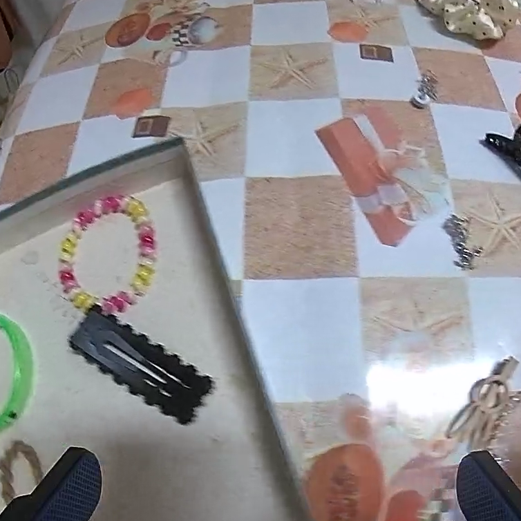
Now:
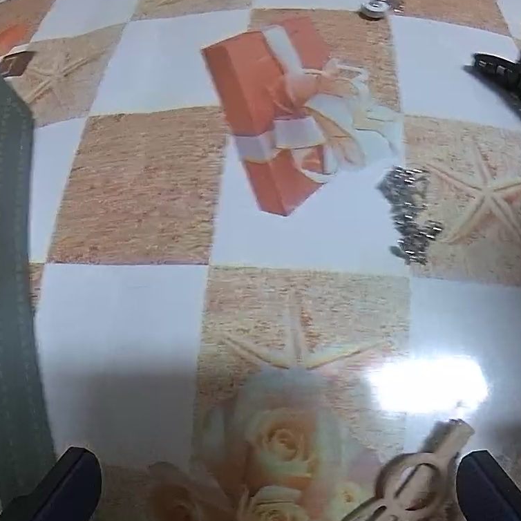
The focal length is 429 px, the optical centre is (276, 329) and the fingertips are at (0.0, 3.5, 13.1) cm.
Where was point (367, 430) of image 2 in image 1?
[457, 361]
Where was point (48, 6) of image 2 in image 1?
[163, 75]
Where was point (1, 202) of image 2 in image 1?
[213, 238]
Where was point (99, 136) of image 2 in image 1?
[259, 193]
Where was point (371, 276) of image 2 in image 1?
[446, 278]
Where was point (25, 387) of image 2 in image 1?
[252, 360]
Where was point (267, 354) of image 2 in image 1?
[399, 324]
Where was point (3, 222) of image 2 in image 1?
[218, 251]
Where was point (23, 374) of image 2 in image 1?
[249, 352]
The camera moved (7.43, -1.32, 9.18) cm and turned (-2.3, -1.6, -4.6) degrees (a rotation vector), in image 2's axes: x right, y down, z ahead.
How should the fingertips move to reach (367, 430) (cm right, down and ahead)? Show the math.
In image 1: (457, 361)
Lens distortion: too large to triangulate
Estimated depth ≈ 12.1 cm
Right of the camera ≈ 2.6 cm
Down from the camera ≈ 3.0 cm
From the fingertips = (right, down, depth) − fingertips = (2.6, 3.0, 12.1) − (0.0, 3.5, 13.1) = (2.6, -0.5, -1.0) cm
Between the fingers? maybe
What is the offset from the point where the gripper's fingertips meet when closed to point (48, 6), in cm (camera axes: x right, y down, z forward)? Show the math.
In image 1: (163, 75)
Lens distortion: too large to triangulate
Estimated depth ≈ 17.4 cm
Right of the camera ≈ -13.7 cm
Down from the camera ≈ -19.4 cm
From the fingertips = (right, down, depth) − fingertips = (-13.7, -19.4, 17.4) − (0.0, 3.5, 13.1) = (-13.7, -22.9, 4.3) cm
Between the fingers? no
